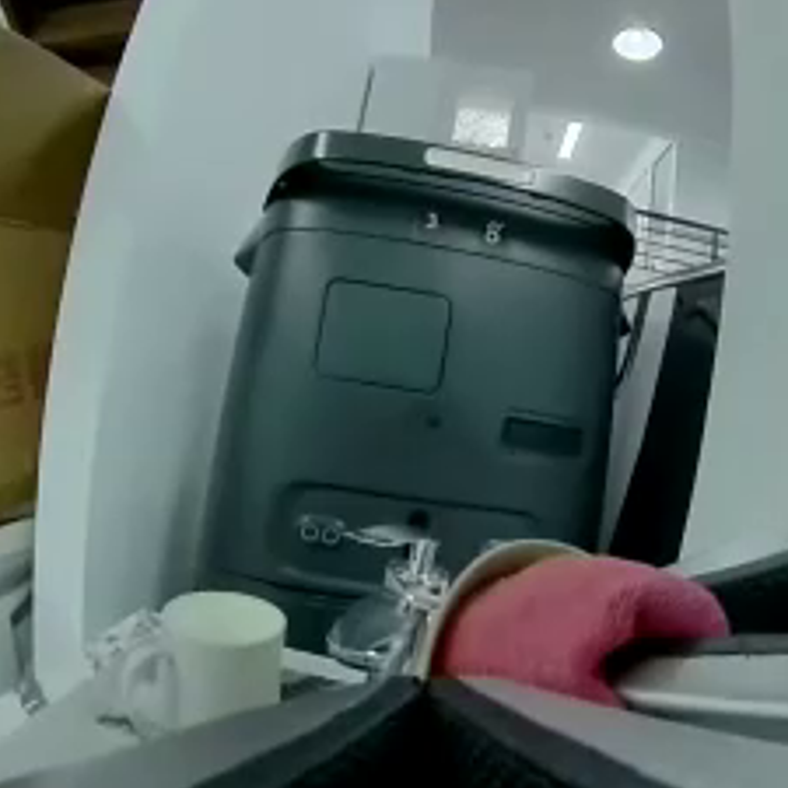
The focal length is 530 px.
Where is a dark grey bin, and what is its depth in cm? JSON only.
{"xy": [425, 372], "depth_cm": 64.5}
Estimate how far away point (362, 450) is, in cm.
64.3
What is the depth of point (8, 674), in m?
0.838
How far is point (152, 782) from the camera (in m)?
0.059
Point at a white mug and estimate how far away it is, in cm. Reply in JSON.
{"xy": [218, 660], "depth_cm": 30.5}
